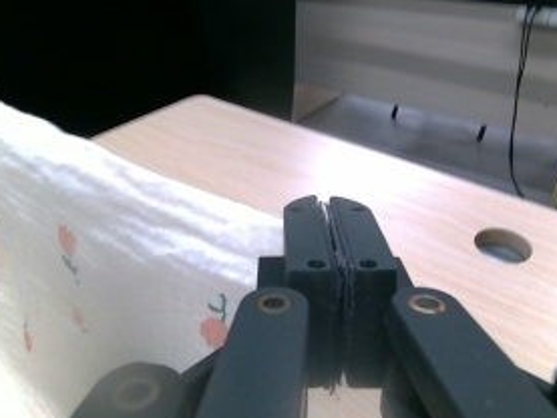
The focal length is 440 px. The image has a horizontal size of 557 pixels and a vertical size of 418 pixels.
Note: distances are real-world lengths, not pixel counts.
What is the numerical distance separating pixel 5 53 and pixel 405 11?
4.007ft

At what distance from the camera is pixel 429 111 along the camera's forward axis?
5.312 feet

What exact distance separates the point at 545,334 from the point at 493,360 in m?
0.322

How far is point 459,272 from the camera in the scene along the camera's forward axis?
37.6cm

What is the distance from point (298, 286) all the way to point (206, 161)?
507 mm

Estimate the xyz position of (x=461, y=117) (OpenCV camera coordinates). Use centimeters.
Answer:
(65.5, -32.8, 155.0)

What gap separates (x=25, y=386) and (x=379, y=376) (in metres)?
0.309

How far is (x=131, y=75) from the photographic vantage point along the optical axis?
1.068 metres

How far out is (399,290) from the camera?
0.077 metres

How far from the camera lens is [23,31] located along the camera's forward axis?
2.839 ft

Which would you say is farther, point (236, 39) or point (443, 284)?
point (236, 39)

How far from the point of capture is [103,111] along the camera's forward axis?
1035 millimetres

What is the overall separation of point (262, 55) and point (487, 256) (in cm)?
109.8

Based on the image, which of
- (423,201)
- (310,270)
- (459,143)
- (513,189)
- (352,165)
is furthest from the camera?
(459,143)

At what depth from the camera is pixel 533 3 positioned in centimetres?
95.1

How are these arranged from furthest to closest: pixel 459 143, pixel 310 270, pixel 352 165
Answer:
pixel 459 143
pixel 352 165
pixel 310 270

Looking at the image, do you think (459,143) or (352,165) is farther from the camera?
(459,143)

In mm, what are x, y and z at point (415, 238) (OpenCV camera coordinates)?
(131, 28, 417)

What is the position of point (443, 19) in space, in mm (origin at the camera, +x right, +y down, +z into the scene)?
(541, -624, 1415)

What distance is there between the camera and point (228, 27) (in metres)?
1.202

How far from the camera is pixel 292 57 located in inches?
56.66

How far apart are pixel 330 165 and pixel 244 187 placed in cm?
11.0

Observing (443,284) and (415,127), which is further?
(415,127)
